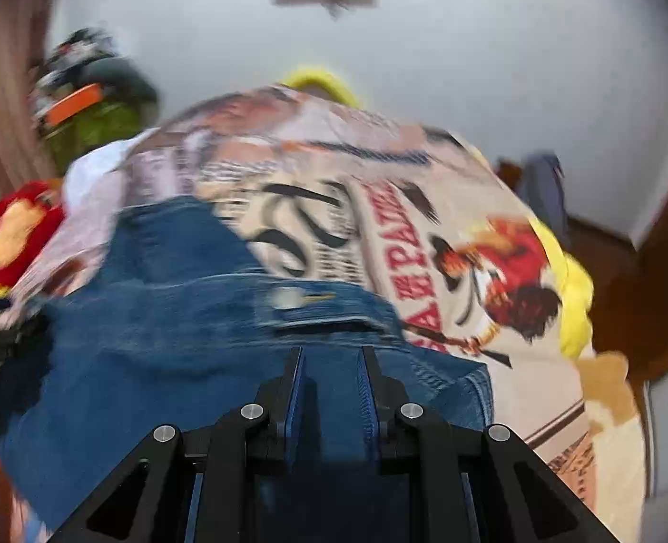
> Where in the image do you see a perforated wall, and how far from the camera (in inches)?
This photo doesn't show any perforated wall.
